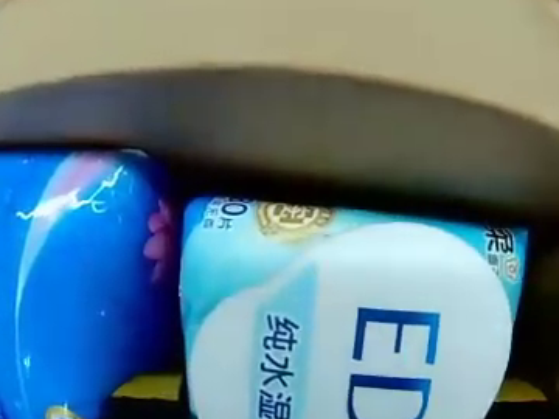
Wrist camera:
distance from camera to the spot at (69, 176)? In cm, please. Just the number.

8.0

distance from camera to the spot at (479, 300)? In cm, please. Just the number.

6.1

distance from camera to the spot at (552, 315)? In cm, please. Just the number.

7.0

